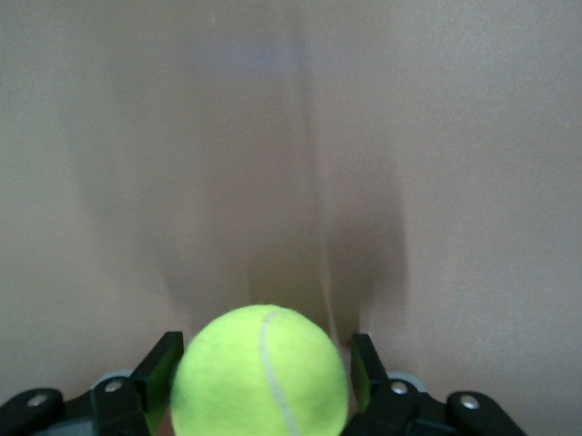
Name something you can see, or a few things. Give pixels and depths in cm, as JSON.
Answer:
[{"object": "tennis ball", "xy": [261, 371], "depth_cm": 11.7}]

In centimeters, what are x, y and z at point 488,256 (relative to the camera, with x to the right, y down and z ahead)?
(7.4, 1.4, 13.3)

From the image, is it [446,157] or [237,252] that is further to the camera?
[237,252]

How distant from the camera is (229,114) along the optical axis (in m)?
0.14

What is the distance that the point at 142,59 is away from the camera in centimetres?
14.7

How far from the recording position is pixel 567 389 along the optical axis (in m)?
0.14

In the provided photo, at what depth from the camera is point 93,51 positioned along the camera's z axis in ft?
0.49

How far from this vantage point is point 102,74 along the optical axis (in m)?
0.15

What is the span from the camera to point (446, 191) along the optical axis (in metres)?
0.13

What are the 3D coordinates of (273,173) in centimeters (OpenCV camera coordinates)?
(-0.8, -1.9, 14.4)

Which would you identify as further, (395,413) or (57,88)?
(57,88)

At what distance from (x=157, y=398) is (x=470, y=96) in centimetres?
15.7

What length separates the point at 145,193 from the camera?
0.16 metres

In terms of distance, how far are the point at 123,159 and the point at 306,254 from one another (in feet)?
0.30

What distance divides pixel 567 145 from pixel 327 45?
0.09m

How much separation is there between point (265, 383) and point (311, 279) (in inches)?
1.85

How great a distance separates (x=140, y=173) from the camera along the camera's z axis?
155 mm

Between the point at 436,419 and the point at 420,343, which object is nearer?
the point at 436,419
